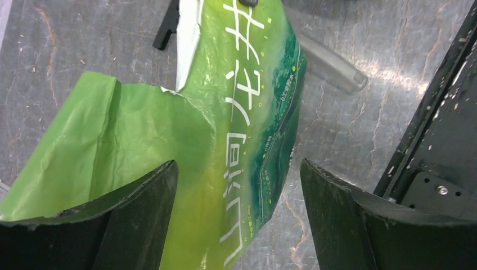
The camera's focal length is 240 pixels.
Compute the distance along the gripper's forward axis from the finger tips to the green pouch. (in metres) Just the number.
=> 0.021
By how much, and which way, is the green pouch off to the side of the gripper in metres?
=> 0.013 to the left
